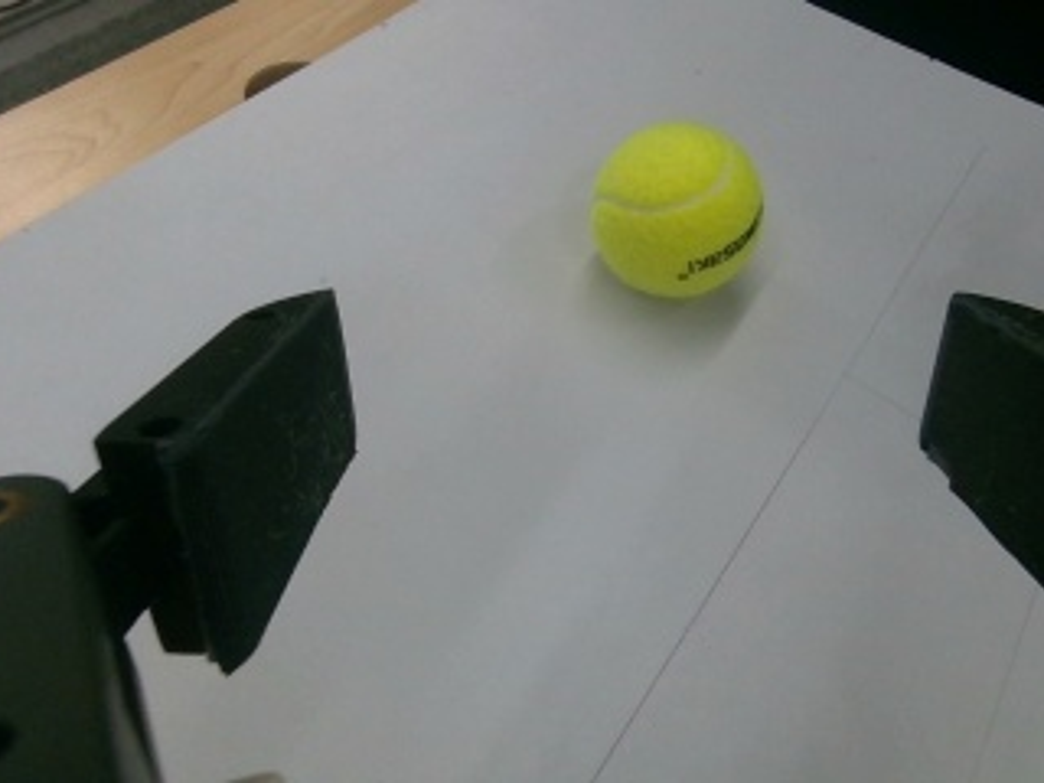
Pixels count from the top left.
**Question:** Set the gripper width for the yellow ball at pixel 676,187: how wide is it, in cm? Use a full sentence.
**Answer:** The real-world width of the yellow ball at pixel 676,187 is close to 6.2 cm.

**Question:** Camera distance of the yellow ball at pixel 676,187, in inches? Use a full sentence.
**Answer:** From the viewpoint of this photo, the yellow ball at pixel 676,187 is 9.7 in away.

